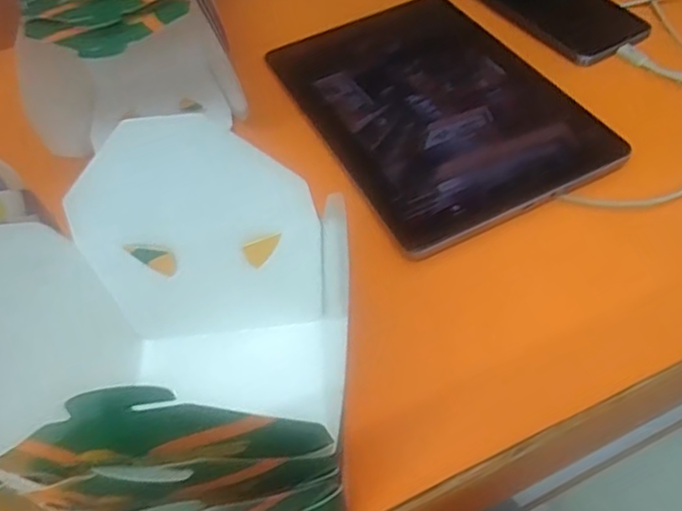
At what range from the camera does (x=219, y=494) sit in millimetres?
204

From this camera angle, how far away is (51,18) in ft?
1.252

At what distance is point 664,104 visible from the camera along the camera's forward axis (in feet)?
1.707

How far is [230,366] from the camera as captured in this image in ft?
1.050

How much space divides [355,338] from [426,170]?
0.407 ft

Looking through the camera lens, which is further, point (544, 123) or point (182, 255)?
point (544, 123)

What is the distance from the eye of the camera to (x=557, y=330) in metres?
0.577

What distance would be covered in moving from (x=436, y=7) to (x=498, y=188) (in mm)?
211

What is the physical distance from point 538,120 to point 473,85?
0.061m

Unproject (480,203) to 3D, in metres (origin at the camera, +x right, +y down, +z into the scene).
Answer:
(0.086, -0.032, 0.389)

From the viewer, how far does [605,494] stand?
105.2cm

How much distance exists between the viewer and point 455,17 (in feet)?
1.699

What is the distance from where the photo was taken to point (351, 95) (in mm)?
470

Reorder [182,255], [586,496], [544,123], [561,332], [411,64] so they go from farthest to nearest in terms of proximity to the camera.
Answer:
[586,496] > [561,332] > [411,64] > [544,123] > [182,255]

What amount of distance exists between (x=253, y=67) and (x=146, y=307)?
0.928 ft

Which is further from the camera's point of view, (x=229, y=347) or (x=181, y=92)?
(x=181, y=92)

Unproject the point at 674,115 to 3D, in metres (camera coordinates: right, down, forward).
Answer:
(0.284, -0.119, 0.522)

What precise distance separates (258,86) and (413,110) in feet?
0.438

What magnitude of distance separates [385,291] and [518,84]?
17.8cm

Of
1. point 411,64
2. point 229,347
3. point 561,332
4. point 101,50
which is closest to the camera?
point 229,347

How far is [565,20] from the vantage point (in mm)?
587

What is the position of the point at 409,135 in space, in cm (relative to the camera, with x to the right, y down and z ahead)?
(4.7, -8.3, 43.4)

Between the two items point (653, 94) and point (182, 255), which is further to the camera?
point (653, 94)
